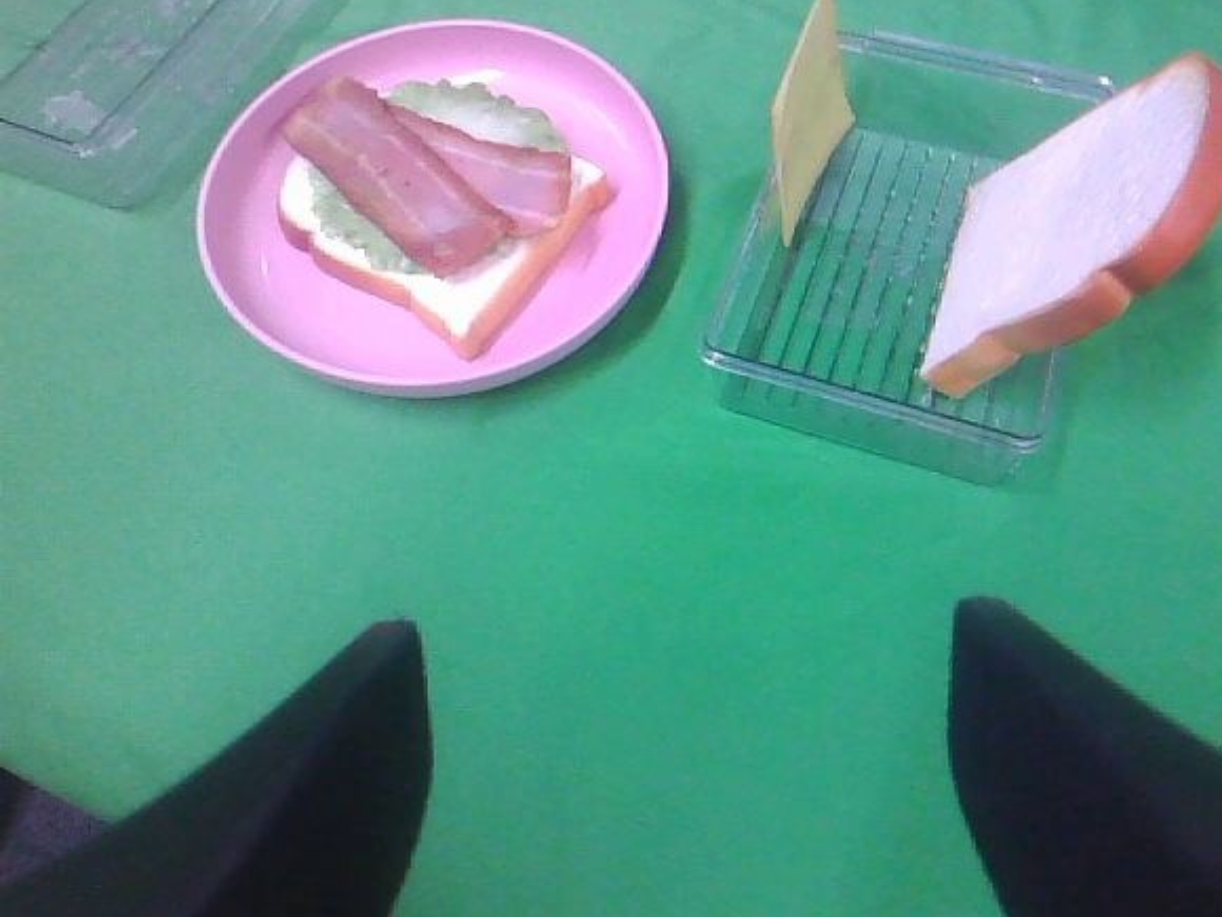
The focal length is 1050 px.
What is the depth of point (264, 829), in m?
0.076
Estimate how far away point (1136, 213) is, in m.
0.352
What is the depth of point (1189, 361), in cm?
45.0
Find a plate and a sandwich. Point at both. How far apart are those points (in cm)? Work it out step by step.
Plate: pixel (333, 329), depth ≈ 45.6 cm
Sandwich: pixel (437, 194), depth ≈ 45.6 cm
Difference in the image plane ≈ 7.3 cm
Depth difference = 45.6 − 45.6 = 0.0 cm
Total distance = √(difference in the image plane² + depth difference²) = √(7.3² + 0.0²) = 7.3 cm
